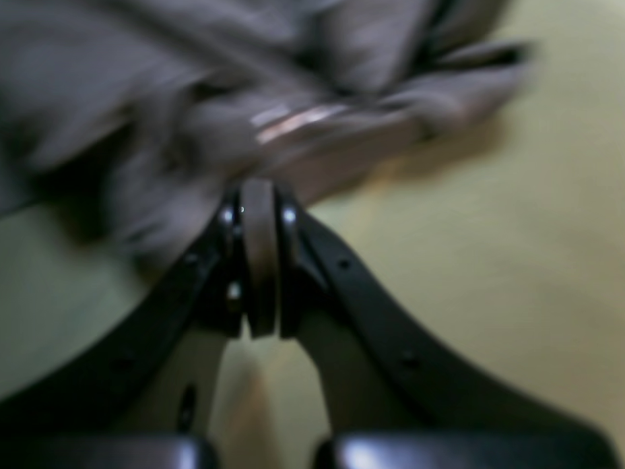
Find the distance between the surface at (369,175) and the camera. Roughly 20.1 centimeters from the viewpoint.
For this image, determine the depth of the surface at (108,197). Its depth is about 17.4 centimeters.
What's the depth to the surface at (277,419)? Around 15.9 centimeters.
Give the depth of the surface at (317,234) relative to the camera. It's about 9.3 centimeters away.
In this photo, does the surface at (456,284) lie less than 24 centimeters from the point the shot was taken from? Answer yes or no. Yes
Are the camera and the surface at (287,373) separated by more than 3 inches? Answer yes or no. Yes
